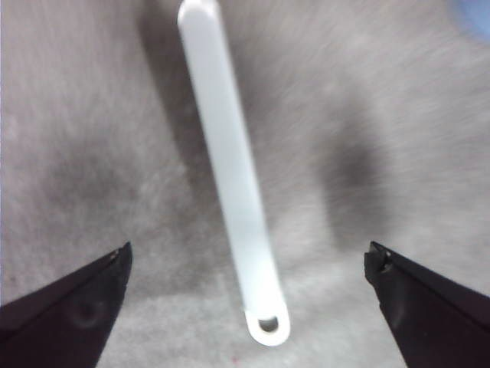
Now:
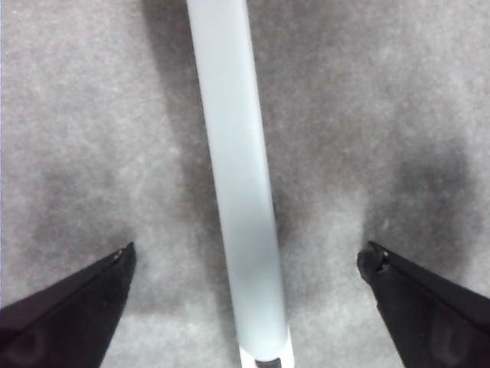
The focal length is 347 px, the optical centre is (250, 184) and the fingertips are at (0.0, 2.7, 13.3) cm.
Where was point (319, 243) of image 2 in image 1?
[297, 228]
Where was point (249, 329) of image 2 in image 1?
[251, 294]
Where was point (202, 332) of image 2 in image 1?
[215, 305]
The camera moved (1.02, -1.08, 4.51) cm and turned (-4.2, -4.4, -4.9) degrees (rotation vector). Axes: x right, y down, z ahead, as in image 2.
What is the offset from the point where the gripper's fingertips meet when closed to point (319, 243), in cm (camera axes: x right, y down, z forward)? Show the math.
In image 1: (297, 228)
Lens distortion: small
Corrected for the turn = (297, 228) rotated by (4.2, 4.4, 4.9) degrees = (321, 208)
Parallax in y = 208 - 243 = -35 px
Pixels from centre = 208 - 184 = 24 px
Depth = (focal length · move down - pixels from centre · move ahead) / parallax = (347 · (-1.08) - 24 · 4.51) / (-35) = (-374.76 - 108.24) / (-35) = -483 / (-35) = 13.8 cm
Right of the camera = (x - centre x) · depth / focal length = (319 - 250) · 13.8 / 347 = 2.7 cm
Down from the camera = (y - centre y) · depth / focal length = (243 - 184) · 13.8 / 347 = 2.3 cm
From the fingertips = (right, down, depth) - fingertips = (2.7, 2.3, 13.8) - (0.0, 2.7, 13.3) = (2.7, -0.4, 0.5) cm
Between the fingers? maybe
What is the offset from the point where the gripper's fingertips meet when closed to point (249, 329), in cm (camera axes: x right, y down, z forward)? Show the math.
In image 1: (251, 294)
Lens distortion: small
Corrected for the turn = (251, 294) rotated by (4.2, 4.4, 4.9) degrees = (269, 268)
Parallax in y = 268 - 329 = -61 px
Pixels from centre = 268 - 184 = 84 px
Depth = (focal length · move down - pixels from centre · move ahead) / parallax = (347 · (-1.08) - 84 · 4.51) / (-61) = (-374.76 - 378.84) / (-61) = -753.6 / (-61) = 12.4 cm
Right of the camera = (x - centre x) · depth / focal length = (249 - 250) · 12.4 / 347 = 0.0 cm
Down from the camera = (y - centre y) · depth / focal length = (329 - 184) · 12.4 / 347 = 5.2 cm
From the fingertips = (right, down, depth) - fingertips = (0.0, 5.2, 12.4) - (0.0, 2.7, 13.3) = (0.0, 2.5, -0.9) cm
Between the fingers? no
